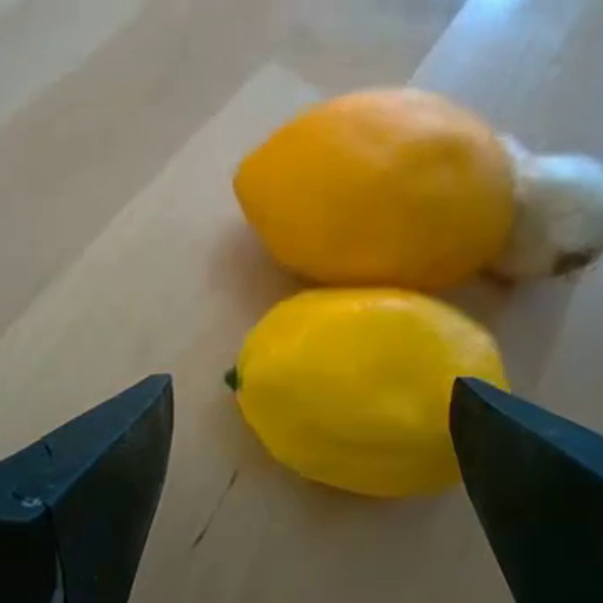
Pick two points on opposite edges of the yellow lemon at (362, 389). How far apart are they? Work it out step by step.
Actual size ≈ 5.0 cm
Opposite edges: (313, 481), (414, 292)
Apparent size = √((414 - 313)² + (481 - 292)²) = 214 px
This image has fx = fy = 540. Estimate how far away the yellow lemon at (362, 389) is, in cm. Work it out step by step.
Distance from the camera = focal length · actual size / apparent size = 540 · 5.0 / 214 = 12.6 cm
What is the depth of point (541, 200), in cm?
15.9
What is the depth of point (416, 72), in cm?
21.5
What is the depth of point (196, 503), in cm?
13.9
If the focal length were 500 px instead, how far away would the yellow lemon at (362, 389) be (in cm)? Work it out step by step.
Distance from the camera = focal length · actual size / apparent size = 500 · 5.0 / 214 = 11.7 cm
